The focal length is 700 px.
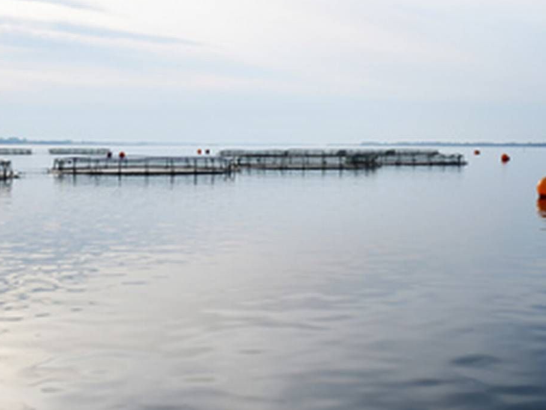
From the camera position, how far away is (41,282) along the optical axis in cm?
1956

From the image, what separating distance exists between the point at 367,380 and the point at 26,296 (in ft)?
32.9

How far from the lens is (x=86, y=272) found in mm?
21223

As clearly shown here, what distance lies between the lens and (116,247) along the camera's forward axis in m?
26.3

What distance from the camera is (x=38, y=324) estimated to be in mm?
14997

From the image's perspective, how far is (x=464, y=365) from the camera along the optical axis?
1244 centimetres

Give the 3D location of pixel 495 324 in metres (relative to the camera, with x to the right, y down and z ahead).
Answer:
(4.75, 2.54, 15.32)

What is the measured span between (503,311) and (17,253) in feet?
54.3

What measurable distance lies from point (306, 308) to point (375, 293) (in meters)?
2.62

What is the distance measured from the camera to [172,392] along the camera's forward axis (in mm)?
10962

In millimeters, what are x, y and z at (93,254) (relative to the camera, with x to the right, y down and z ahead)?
(-6338, 1742, 24773)

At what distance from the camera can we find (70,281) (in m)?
19.9

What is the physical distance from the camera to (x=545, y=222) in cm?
3717

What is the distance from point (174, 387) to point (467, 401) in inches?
176

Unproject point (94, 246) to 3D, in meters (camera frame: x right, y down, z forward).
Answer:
(-6.82, 1.57, 26.83)

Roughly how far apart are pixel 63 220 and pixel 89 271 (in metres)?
14.9

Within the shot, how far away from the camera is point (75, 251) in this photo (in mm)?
25514

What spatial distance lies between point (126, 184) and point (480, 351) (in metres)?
54.4
